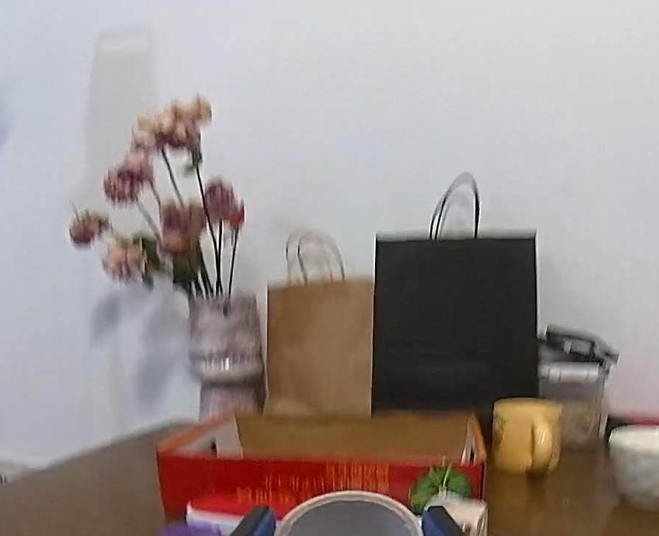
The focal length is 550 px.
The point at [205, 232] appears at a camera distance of 37.9 inches.
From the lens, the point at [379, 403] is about 32.8 inches away.
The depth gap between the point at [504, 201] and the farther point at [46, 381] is 11.9 inches.
